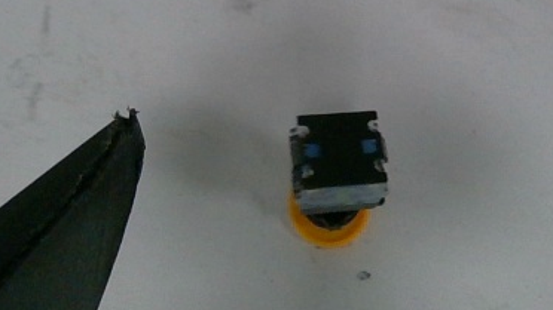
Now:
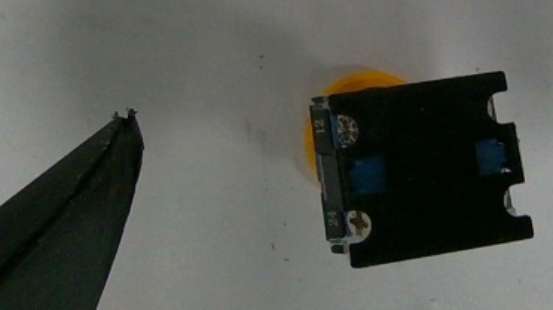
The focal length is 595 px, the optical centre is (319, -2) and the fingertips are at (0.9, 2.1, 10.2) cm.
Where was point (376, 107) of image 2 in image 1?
[317, 122]
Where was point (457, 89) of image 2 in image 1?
[354, 117]
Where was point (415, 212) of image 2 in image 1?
[332, 167]
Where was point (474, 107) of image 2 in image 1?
[362, 125]
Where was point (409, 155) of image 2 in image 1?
[331, 142]
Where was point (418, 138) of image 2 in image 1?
[335, 136]
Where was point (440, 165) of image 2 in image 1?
[345, 148]
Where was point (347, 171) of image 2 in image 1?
[303, 149]
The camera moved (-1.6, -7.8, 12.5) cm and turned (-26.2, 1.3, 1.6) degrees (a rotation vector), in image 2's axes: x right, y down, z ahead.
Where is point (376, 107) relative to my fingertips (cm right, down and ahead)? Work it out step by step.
In image 1: (317, 122)
Lens distortion: small
With the camera's turn undone = (317, 122) rotated by (26.2, -1.3, -1.6) degrees = (303, -155)
Parallax in y = -155 - 107 = -262 px
Pixels from centre = -155 - (-2) = -153 px
Depth = (focal length * move down - pixels from centre * move ahead) / parallax = (595 * (-7.8) - (-153) * 12.5) / (-262) = (-4641 - (-1912.5)) / (-262) = -2728.5 / (-262) = 10.4 cm
Right of the camera = (x - centre x) * depth / focal length = (376 - 319) * 10.4 / 595 = 1.0 cm
Down from the camera = (y - centre y) * depth / focal length = (107 - (-2)) * 10.4 / 595 = 1.9 cm
Offset = (right, down, depth) - fingertips = (1.0, 1.9, 10.4) - (0.9, 2.1, 10.2) = (0.1, -0.2, 0.2) cm
Between the fingers? yes
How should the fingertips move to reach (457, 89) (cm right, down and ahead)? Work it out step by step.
In image 1: (354, 117)
Lens distortion: small
With the camera's turn undone = (354, 117) rotated by (26.2, -1.3, -1.6) degrees = (340, -161)
Parallax in y = -161 - 89 = -250 px
Pixels from centre = -161 - (-2) = -159 px
Depth = (focal length * move down - pixels from centre * move ahead) / parallax = (595 * (-7.8) - (-159) * 12.5) / (-250) = (-4641 - (-1987.5)) / (-250) = -2653.5 / (-250) = 10.6 cm
Right of the camera = (x - centre x) * depth / focal length = (457 - 319) * 10.6 / 595 = 2.5 cm
Down from the camera = (y - centre y) * depth / focal length = (89 - (-2)) * 10.6 / 595 = 1.6 cm
Offset = (right, down, depth) - fingertips = (2.5, 1.6, 10.6) - (0.9, 2.1, 10.2) = (1.6, -0.5, 0.4) cm
Between the fingers? maybe
